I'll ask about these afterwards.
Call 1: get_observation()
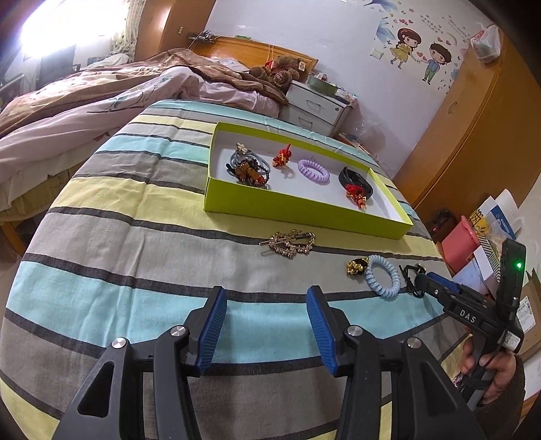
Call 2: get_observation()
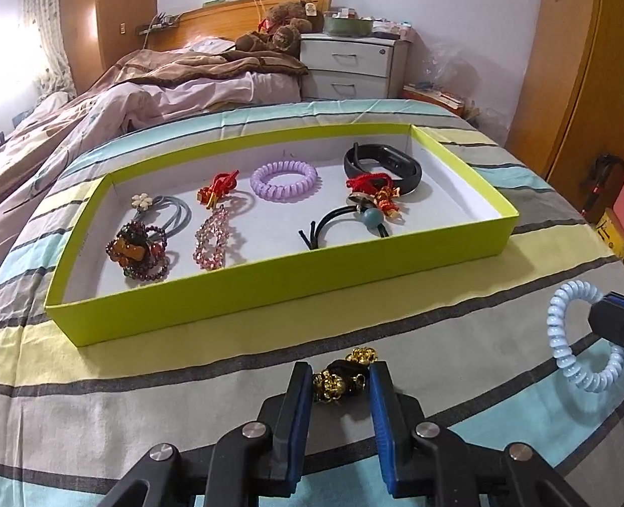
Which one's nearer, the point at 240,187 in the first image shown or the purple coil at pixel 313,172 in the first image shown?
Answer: the point at 240,187 in the first image shown
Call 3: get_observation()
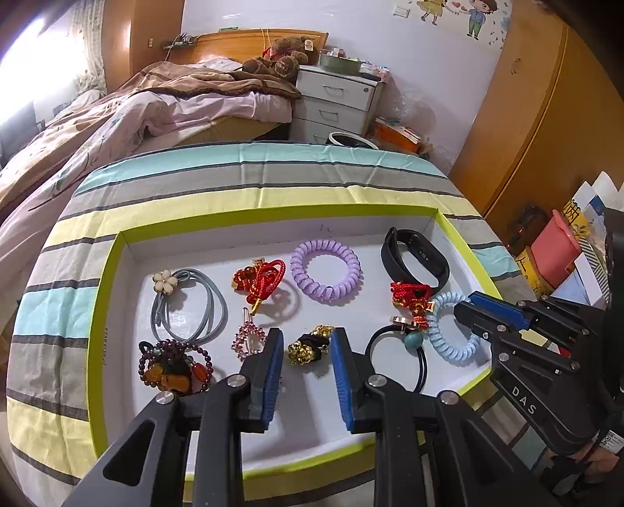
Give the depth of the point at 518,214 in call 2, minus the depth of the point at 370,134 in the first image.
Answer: -1.274 m
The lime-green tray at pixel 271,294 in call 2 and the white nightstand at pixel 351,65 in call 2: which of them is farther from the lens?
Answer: the white nightstand
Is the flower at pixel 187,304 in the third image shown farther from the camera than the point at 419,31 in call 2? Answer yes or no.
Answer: no
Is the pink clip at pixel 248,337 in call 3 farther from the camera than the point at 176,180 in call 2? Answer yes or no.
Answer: no
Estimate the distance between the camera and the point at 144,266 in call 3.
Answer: 0.150 m
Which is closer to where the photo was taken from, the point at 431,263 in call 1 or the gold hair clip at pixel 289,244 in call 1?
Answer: the gold hair clip at pixel 289,244 in call 1
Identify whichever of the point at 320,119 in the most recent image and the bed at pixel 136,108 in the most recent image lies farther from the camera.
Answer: the point at 320,119 in the most recent image
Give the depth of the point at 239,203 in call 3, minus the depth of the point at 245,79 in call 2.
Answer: -0.774 m
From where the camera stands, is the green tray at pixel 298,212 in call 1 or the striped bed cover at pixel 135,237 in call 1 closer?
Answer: the striped bed cover
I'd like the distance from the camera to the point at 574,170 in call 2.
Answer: 0.671 m
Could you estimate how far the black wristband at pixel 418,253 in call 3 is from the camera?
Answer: 0.199 m
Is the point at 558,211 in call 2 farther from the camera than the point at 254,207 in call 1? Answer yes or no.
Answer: yes
